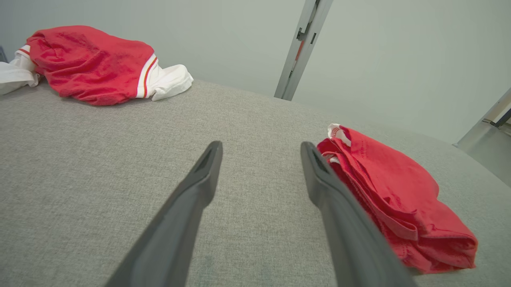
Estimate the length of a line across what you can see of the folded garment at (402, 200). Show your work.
Actual span ≈ 18.6 cm
Edges: (349, 128), (454, 269)
Apparent span = √((454 - 349)² + (269 - 128)²) = 176 px
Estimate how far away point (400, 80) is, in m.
0.75
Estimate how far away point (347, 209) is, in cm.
6.6
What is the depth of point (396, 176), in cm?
21.5
